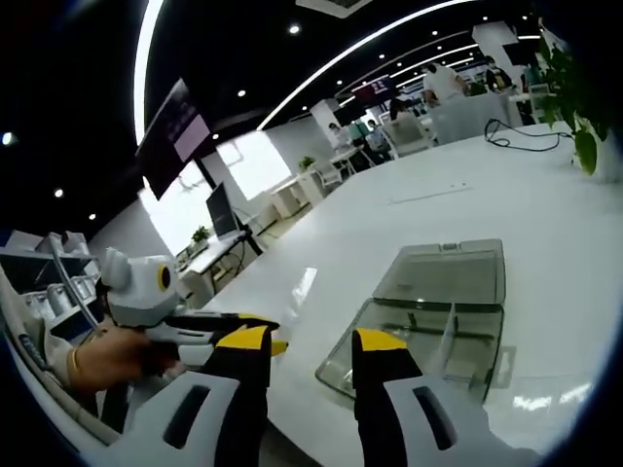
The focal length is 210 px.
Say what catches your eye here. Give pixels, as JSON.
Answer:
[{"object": "thin clear upright sheet", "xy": [448, 336]}]

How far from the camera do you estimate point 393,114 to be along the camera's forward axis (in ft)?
5.608

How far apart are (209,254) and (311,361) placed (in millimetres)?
825

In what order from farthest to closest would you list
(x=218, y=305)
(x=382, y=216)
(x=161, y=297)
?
1. (x=218, y=305)
2. (x=382, y=216)
3. (x=161, y=297)

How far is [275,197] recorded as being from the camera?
4.746 metres

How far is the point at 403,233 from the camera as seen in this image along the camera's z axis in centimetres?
39.8

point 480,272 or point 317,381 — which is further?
point 317,381

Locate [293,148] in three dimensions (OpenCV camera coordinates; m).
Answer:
(-0.550, -2.604, 5.581)

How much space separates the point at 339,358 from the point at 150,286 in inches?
7.96

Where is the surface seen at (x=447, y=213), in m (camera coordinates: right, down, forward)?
(0.279, -0.050, 0.358)

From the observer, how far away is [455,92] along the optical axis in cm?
128.7

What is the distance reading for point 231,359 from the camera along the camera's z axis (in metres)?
0.070

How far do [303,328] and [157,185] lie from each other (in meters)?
1.078

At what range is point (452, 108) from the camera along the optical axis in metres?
0.709

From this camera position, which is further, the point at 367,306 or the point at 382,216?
the point at 382,216

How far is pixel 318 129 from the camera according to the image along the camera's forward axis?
6.030 meters

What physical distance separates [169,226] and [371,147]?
4597 millimetres

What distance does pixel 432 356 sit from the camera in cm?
16.0
